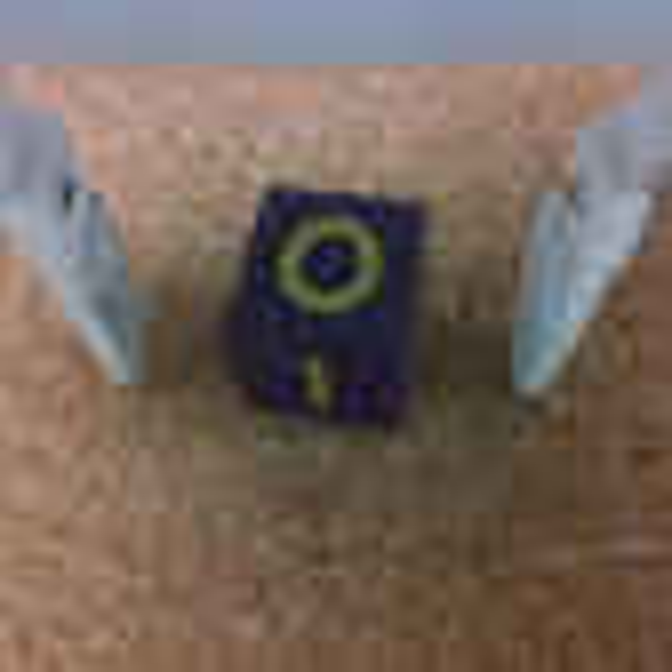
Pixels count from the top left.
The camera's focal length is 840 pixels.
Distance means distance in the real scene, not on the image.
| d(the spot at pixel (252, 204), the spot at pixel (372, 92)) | 2.0 inches |
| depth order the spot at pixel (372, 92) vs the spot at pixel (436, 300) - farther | the spot at pixel (372, 92) |
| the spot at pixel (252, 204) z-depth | 8.5 inches |
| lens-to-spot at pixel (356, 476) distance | 7.0 inches |
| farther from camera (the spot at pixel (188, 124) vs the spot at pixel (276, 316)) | the spot at pixel (188, 124) |
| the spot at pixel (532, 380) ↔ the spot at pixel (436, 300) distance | 1.2 inches |
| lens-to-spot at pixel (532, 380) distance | 7.1 inches |
